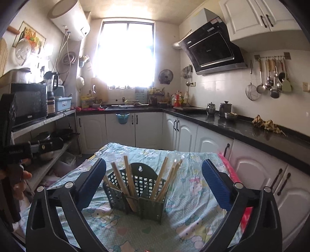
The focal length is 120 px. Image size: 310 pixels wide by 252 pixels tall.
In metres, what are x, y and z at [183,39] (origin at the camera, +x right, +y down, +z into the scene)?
(0.411, -1.210, 1.273)

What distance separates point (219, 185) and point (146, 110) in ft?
5.296

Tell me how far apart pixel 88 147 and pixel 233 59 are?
2147 millimetres

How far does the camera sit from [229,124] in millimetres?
759

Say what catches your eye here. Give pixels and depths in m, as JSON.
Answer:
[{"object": "green basket", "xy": [134, 200], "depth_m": 0.263}]

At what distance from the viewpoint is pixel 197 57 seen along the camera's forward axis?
1360 millimetres

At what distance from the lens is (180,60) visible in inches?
84.13

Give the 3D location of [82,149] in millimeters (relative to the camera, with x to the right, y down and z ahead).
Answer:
(-1060, 317, 1501)

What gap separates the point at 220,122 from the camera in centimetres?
81.9

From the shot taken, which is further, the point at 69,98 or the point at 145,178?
the point at 69,98

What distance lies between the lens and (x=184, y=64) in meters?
2.045

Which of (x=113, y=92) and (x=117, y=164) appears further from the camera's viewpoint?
(x=113, y=92)

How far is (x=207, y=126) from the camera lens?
2.686ft

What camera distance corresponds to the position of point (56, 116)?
2.754ft

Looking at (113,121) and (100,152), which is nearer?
(100,152)

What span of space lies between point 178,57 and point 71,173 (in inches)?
99.73

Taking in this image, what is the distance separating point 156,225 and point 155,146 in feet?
5.215

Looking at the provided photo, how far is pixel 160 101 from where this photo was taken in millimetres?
2097
